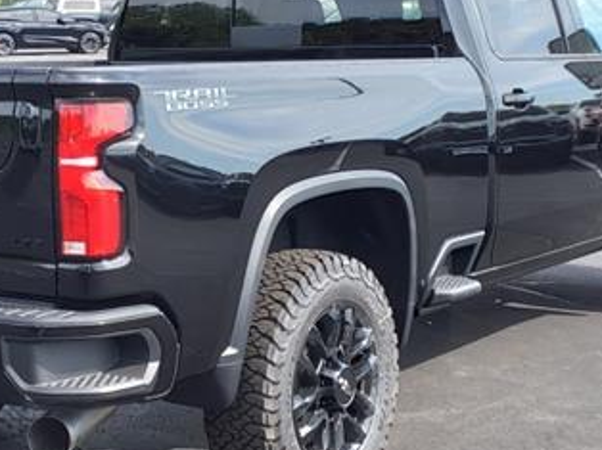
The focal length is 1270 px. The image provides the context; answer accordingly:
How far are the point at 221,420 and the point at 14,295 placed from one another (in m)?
0.81

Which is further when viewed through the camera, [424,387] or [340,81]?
[424,387]

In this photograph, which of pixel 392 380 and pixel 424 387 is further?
pixel 424 387

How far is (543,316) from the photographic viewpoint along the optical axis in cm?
687

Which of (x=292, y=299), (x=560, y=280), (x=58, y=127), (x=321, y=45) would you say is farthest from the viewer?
(x=560, y=280)

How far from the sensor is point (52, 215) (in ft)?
10.7

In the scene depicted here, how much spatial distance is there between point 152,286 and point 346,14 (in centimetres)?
203

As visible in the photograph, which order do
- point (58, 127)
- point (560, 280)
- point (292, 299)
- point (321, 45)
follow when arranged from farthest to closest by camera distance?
point (560, 280) > point (321, 45) > point (292, 299) > point (58, 127)

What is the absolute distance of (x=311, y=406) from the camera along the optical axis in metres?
4.05

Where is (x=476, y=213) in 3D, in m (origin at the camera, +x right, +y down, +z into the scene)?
(0.65, -0.04, 4.82)

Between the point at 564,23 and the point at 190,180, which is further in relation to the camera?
the point at 564,23

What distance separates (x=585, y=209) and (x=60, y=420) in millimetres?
2933

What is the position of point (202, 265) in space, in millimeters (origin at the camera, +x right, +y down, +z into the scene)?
(-275, 112, 3529)

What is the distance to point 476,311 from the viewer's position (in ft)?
22.8

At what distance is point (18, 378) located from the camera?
3265mm

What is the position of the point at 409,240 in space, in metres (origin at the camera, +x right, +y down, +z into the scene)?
(0.37, 0.05, 4.41)

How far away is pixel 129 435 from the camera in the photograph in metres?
4.92

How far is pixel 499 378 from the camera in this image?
18.7ft

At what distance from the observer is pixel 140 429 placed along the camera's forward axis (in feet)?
16.4

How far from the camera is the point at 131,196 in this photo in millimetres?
3313

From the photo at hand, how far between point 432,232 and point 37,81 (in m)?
1.79

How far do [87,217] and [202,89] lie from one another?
0.55 meters

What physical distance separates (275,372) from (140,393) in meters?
0.52
